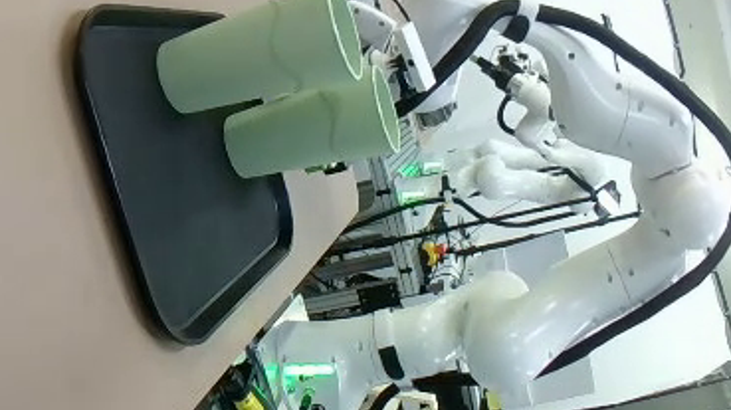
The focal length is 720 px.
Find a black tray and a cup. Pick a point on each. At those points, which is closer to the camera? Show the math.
Black tray: pixel (207, 232), depth ≈ 62.2 cm
Cup: pixel (296, 44), depth ≈ 52.0 cm
Depths: 52.0 < 62.2
Answer: cup
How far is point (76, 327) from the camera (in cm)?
41.3
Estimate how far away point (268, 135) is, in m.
0.66
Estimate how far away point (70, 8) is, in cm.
46.6
